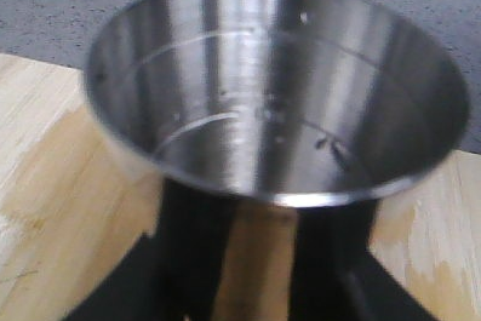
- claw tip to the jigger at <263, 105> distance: 3 cm
